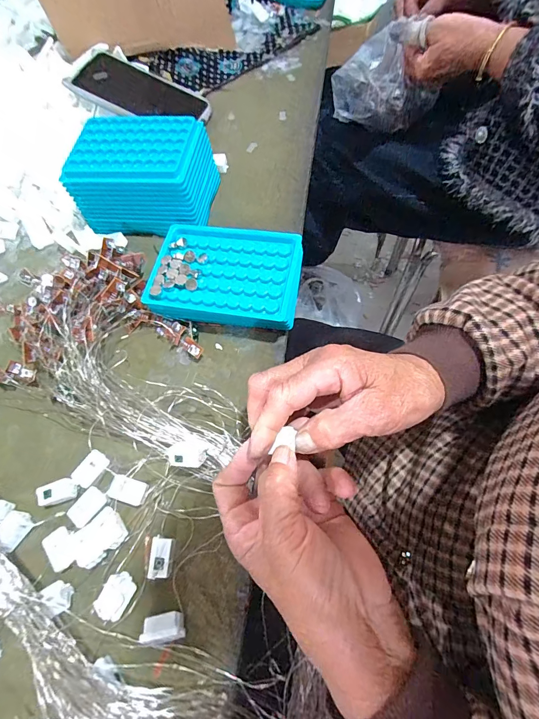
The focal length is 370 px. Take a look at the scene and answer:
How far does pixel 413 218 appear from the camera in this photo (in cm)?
64.8

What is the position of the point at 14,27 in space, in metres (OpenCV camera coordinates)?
(-0.428, -0.557, 0.617)

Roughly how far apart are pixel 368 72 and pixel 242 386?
488mm

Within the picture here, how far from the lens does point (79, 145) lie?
37.9 centimetres

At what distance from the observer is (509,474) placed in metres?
0.209

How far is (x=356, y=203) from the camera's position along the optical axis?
668 millimetres

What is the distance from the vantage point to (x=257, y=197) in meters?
0.423

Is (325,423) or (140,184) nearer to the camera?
(325,423)

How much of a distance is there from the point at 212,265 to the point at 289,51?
414mm

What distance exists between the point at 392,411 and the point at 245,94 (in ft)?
1.599

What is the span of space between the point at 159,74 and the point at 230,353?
16.90 inches

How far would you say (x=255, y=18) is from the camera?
0.571 meters

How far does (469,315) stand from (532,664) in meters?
0.196

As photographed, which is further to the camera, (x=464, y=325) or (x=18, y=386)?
(x=18, y=386)

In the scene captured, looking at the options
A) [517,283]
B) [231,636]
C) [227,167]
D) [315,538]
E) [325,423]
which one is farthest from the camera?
[227,167]

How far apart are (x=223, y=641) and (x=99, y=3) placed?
0.704m

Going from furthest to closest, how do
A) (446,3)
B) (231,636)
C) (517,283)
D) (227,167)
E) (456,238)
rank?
(456,238)
(446,3)
(227,167)
(517,283)
(231,636)

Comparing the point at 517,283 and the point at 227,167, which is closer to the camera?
the point at 517,283

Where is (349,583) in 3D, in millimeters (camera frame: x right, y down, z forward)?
(43, 121, 199)

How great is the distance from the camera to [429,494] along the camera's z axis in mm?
317

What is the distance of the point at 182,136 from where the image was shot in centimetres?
36.7

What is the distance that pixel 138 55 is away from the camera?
20.23 inches

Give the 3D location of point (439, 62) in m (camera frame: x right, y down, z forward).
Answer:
(0.208, -0.363, 0.450)
